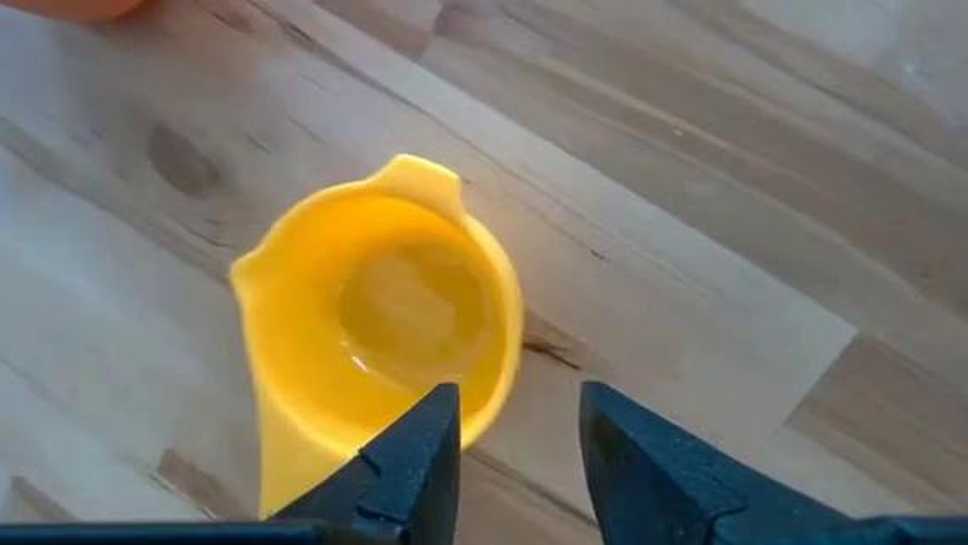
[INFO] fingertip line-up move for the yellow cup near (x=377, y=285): 0.04 m to the left, then 0.00 m up
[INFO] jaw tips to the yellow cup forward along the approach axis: 0.07 m
